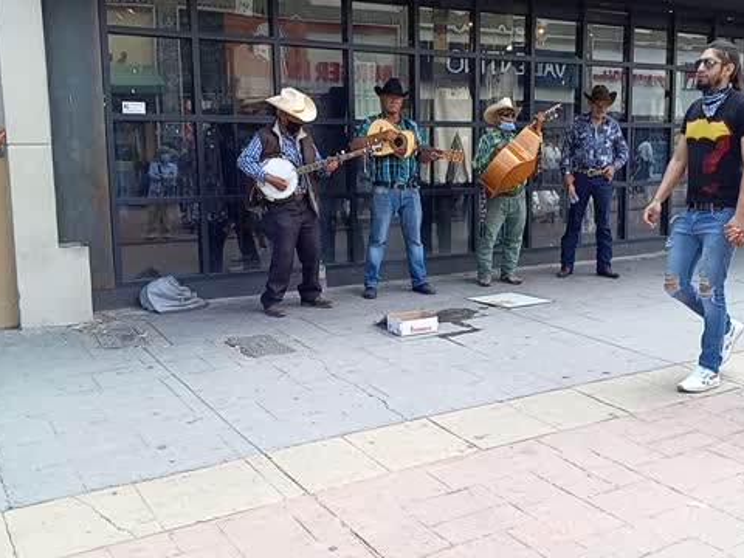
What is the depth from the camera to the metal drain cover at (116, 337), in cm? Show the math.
Opposite edges: (96, 339), (145, 336)
Real size across the view: about 36.4 cm
Size in pixels = sqrt((145 - 96)^2 + (339 - 336)^2) = 49 px
Focal length: about 850 px
Depth = focal length * real size / size in pixels = 850 * 36.4 / 49 = 631.4 cm
